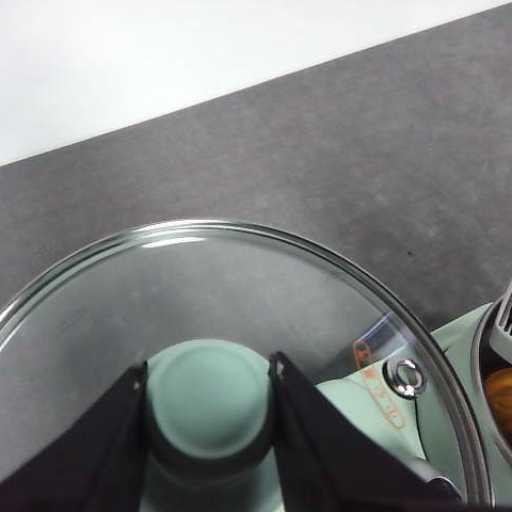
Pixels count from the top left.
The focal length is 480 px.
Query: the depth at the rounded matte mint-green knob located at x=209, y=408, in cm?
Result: 10.1 cm
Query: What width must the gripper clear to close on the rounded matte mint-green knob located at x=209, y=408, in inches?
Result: 1.0 in
